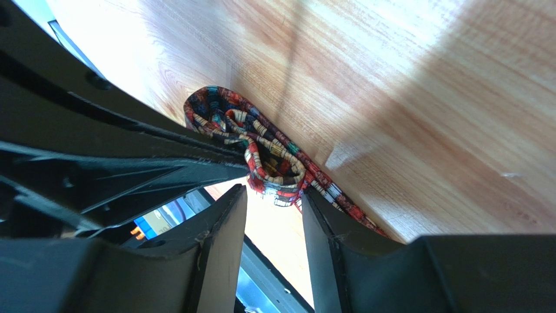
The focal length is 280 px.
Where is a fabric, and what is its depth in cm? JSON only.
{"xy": [223, 115], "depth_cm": 15.3}
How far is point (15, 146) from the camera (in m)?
0.081
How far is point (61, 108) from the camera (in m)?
0.094
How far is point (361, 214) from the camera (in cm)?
13.2
